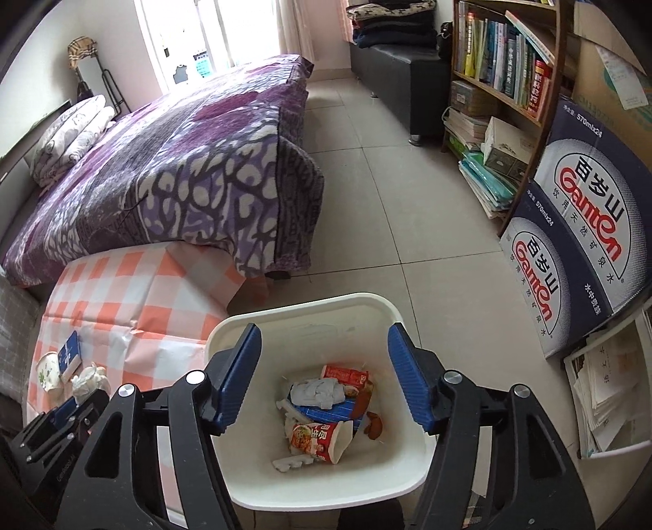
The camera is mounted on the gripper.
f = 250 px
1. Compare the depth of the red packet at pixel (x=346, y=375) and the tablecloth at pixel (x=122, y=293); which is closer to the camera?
The tablecloth.
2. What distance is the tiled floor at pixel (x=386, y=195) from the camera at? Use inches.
30.3 in.
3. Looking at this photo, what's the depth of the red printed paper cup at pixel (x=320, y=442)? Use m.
0.335 m.
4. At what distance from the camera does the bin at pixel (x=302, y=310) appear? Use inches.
11.1 in.
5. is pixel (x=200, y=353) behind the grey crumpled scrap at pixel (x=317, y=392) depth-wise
No.
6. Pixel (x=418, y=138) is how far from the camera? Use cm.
91.2 cm.
